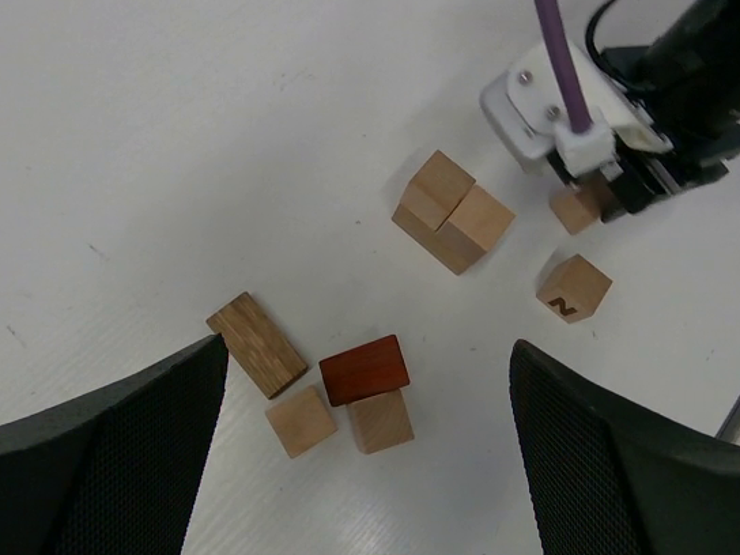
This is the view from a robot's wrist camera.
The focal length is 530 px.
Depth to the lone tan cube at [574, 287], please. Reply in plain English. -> That's 33.5 centimeters.
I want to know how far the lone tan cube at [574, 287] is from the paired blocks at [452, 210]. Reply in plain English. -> They're about 9.9 centimeters apart.
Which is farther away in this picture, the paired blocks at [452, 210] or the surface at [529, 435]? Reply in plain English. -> the paired blocks at [452, 210]
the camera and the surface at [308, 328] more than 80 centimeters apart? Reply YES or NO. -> NO
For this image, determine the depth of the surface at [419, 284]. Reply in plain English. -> The camera is 35.1 centimeters from the surface at [419, 284].
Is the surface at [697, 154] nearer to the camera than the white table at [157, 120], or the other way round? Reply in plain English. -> I'd say the surface at [697, 154].
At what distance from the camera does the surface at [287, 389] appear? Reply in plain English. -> Around 32.2 centimeters.
